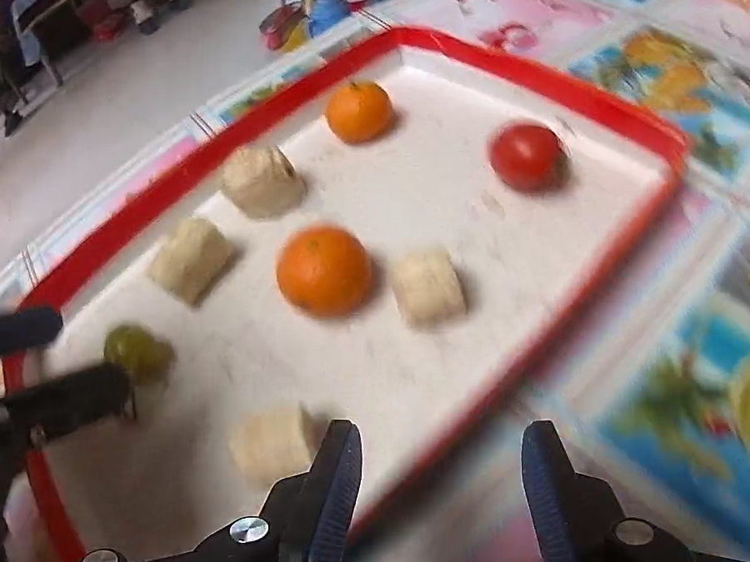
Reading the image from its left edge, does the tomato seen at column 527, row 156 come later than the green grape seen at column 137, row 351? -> yes
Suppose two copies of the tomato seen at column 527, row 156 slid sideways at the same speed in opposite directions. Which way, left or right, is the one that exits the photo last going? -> left
